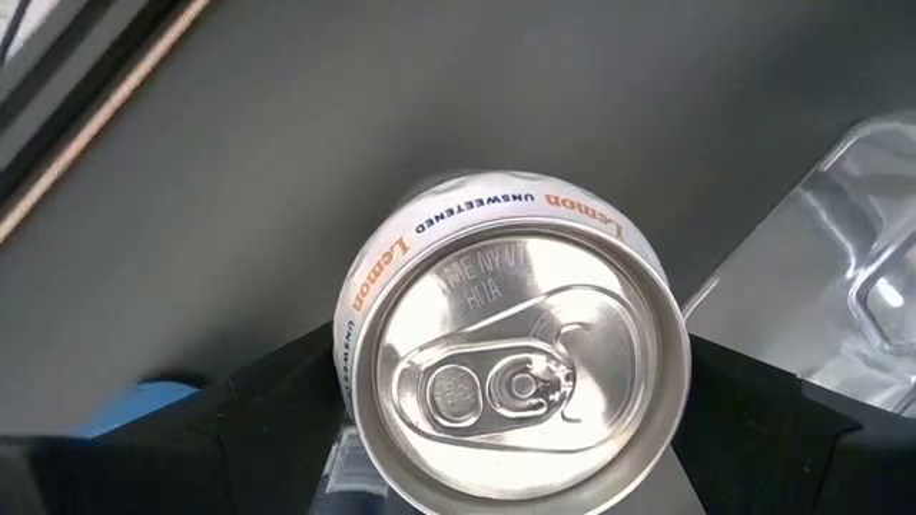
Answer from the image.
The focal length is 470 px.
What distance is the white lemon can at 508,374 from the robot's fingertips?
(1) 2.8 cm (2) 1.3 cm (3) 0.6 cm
(1)
